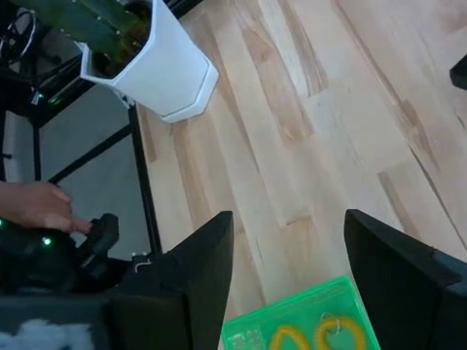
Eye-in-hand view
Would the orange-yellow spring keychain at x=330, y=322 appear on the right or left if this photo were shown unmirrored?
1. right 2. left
1
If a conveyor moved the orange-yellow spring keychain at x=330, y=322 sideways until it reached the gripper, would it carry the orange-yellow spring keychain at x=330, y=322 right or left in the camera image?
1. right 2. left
2
